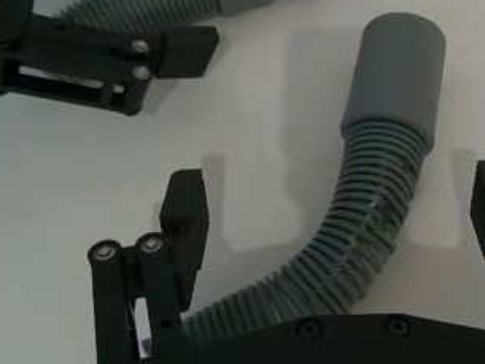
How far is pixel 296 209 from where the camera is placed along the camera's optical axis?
0.18 meters

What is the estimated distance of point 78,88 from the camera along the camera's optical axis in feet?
0.55

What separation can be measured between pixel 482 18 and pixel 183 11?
9.6cm

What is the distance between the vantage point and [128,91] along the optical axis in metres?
0.17

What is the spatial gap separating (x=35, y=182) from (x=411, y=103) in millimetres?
118

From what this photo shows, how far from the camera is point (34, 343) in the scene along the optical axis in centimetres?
18.3

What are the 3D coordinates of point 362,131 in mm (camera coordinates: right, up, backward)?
(31, 13, -159)

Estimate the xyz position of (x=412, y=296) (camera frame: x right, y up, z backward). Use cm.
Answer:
(4.5, -3.0, -16.5)

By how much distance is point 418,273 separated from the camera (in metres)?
0.17

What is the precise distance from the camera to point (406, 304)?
0.16m

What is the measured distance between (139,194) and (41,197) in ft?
0.10

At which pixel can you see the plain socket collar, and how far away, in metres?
[396,72], 0.160 metres

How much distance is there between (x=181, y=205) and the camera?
0.536ft

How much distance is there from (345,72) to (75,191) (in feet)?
0.30

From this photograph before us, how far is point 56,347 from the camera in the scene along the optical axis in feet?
0.59
